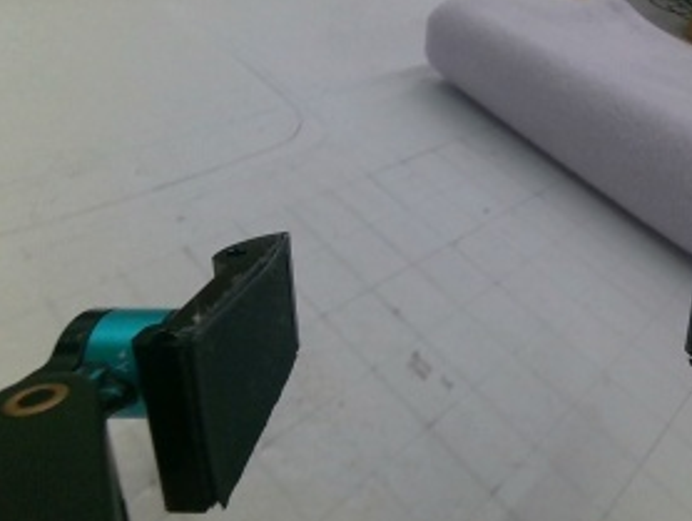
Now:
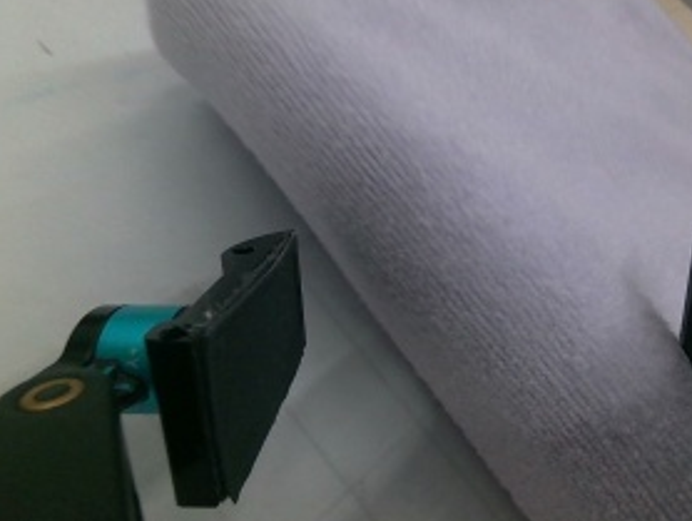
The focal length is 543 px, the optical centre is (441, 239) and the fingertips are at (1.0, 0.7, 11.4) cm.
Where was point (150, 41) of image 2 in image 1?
[425, 59]
